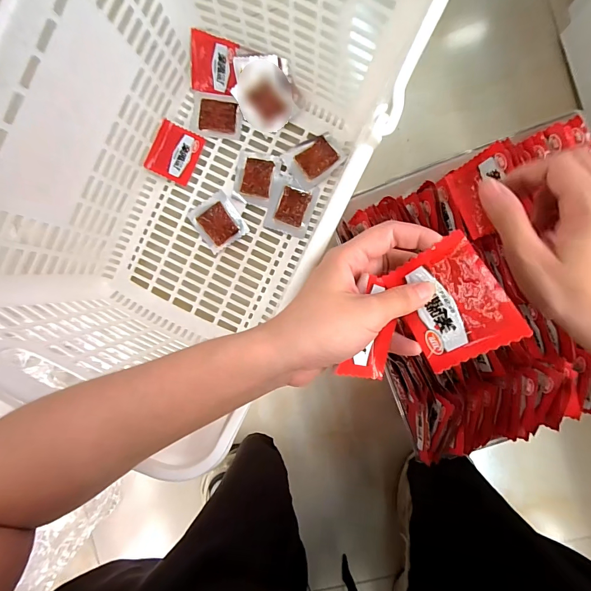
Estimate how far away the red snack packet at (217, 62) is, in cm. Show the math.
Edge pixels: (213, 34), (213, 94)
Actual span ~ 7.7 cm
Apparent span = 94 - 34 = 60 px
Focal length ~ 350 px
Depth = focal length * actual span / apparent span = 350 * 7.7 / 60 = 44.9 cm
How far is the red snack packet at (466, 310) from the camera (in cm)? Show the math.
Edge pixels: (425, 251), (484, 354)
Actual span ~ 7.6 cm
Apparent span = sqrt((484 - 425)**2 + (354 - 251)**2) = 119 px
Depth = focal length * actual span / apparent span = 350 * 7.6 / 119 = 22.4 cm
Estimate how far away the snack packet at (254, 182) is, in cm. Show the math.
Edge pixels: (261, 153), (248, 203)
Actual span ~ 7.0 cm
Apparent span = sqrt((261 - 248)**2 + (203 - 153)**2) = 52 px
Depth = focal length * actual span / apparent span = 350 * 7.0 / 52 = 47.1 cm
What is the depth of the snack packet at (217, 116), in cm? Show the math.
Edge pixels: (193, 116), (241, 116)
Actual span ~ 6.5 cm
Apparent span = 241 - 193 = 48 px
Depth = focal length * actual span / apparent span = 350 * 6.5 / 48 = 47.4 cm
